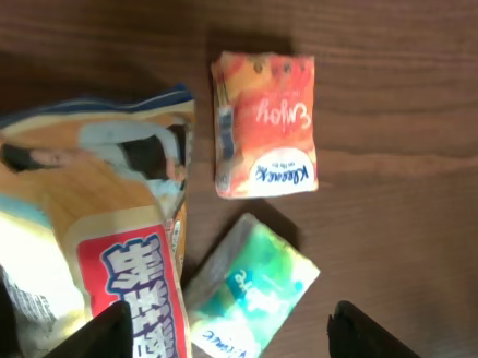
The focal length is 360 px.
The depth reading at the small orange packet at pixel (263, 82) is 0.171 metres.
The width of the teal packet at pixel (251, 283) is 0.069 metres.
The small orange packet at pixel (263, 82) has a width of 0.050 metres.
